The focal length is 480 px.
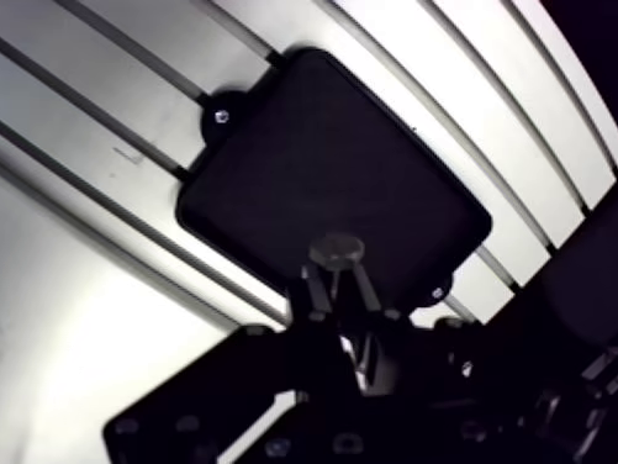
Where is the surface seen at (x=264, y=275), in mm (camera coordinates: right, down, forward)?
(-32, 32, 343)

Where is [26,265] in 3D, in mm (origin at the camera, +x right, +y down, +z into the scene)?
(-208, 25, 306)

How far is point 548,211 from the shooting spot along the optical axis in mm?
379

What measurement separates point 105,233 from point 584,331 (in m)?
1.214

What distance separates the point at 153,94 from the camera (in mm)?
285

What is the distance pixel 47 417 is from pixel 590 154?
552mm

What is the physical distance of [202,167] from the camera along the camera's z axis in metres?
0.302

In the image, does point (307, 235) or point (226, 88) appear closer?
point (226, 88)

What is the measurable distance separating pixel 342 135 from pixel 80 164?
0.590ft

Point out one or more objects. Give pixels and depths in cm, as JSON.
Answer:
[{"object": "black tray", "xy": [344, 161], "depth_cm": 32.3}]

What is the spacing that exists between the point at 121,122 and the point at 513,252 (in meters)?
0.333

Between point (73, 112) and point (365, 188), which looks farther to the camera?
point (365, 188)

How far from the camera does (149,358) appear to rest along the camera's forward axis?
0.362m

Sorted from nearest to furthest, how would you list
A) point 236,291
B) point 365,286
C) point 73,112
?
point 365,286
point 73,112
point 236,291

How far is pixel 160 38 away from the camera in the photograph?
0.886ft

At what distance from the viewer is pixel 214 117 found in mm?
290

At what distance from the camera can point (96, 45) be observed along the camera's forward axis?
26.3cm

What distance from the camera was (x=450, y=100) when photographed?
0.321 m
